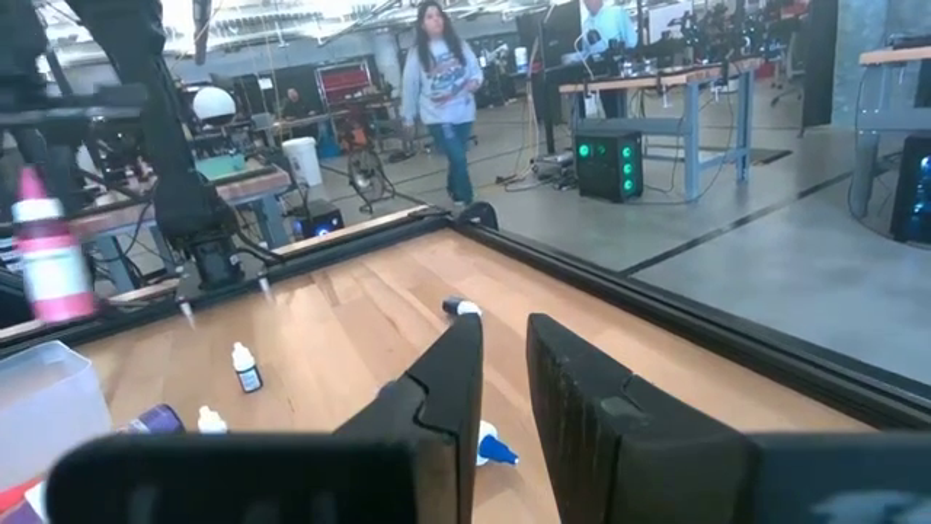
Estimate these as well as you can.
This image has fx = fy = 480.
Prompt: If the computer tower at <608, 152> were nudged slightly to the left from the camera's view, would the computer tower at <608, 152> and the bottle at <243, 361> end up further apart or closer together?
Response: closer together

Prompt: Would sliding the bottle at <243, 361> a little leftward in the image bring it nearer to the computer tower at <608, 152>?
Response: no

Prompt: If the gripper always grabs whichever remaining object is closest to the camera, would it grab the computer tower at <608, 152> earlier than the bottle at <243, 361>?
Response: no

